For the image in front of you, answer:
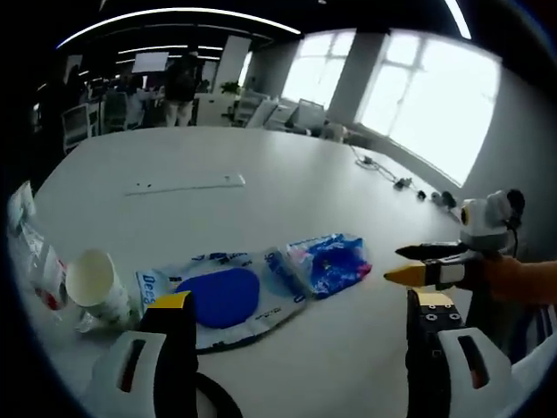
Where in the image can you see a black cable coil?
(215, 401)

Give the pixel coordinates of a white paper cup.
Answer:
(97, 287)

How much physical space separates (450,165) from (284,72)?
4.126 meters

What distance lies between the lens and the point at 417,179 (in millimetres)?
1223

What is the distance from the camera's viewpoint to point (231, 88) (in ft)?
9.330

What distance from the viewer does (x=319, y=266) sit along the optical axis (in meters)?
0.277

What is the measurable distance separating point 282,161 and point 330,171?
190mm

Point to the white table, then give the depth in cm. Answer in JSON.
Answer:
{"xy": [260, 154], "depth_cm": 64.9}

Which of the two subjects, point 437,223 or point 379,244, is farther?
point 437,223

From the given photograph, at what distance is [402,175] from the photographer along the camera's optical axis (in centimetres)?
108.3

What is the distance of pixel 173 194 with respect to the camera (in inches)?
14.16

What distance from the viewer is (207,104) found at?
247.7cm

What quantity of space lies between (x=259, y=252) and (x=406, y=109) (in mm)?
2518

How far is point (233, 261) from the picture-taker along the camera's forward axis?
0.844 feet

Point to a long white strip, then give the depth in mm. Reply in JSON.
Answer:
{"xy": [184, 184], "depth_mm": 397}

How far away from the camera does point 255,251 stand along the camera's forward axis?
11.56 inches

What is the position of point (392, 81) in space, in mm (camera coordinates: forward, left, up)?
(1767, -1466, 1738)

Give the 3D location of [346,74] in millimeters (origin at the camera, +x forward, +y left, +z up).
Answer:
(2315, -1023, 2160)

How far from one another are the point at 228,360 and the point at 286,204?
1.094ft

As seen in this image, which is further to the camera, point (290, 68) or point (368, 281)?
point (290, 68)

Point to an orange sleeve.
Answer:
(519, 280)

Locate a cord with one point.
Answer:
[394,179]
